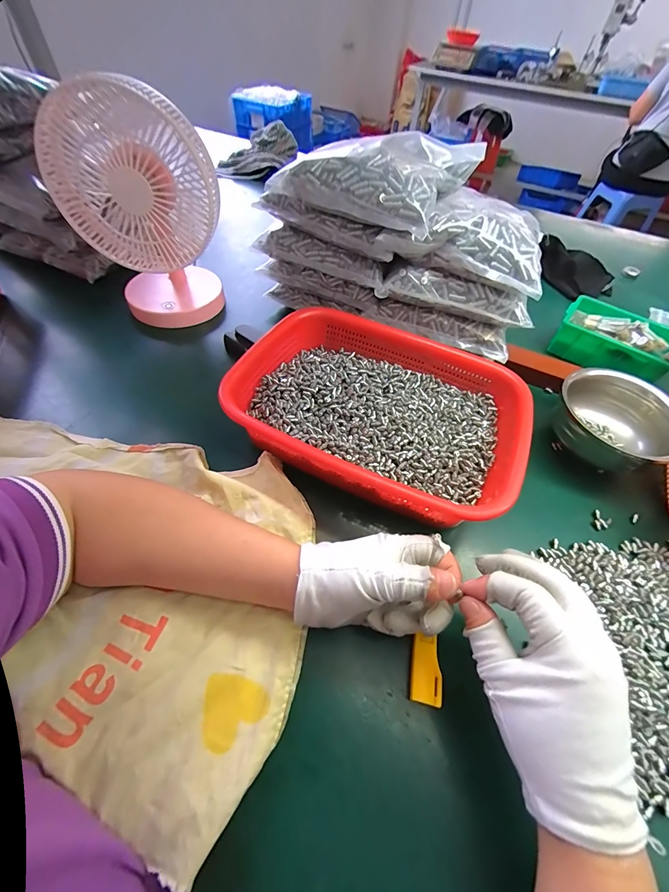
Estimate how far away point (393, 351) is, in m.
0.325
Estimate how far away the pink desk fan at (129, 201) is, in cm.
41.0
